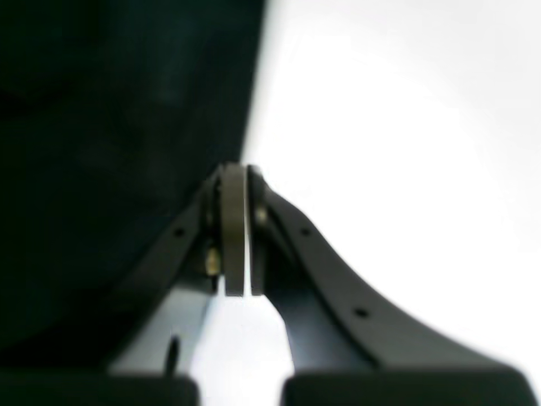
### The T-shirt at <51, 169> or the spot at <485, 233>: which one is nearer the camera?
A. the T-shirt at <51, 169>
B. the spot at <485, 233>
A

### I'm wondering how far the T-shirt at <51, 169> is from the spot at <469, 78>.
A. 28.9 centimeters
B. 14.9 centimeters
A

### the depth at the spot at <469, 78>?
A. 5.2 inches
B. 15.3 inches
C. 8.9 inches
C

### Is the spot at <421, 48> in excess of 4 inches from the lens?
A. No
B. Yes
B

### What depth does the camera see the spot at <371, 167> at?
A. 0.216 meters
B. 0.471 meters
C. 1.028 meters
A

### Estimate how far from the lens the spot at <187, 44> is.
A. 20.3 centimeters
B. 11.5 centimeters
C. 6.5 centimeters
A

